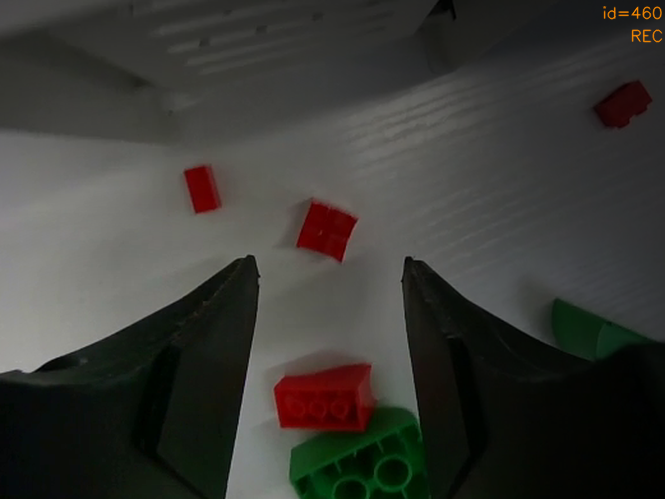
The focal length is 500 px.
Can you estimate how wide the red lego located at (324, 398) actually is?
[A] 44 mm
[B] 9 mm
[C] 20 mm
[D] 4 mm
C
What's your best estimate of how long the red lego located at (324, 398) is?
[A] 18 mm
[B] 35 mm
B
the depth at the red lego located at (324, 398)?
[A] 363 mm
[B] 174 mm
B
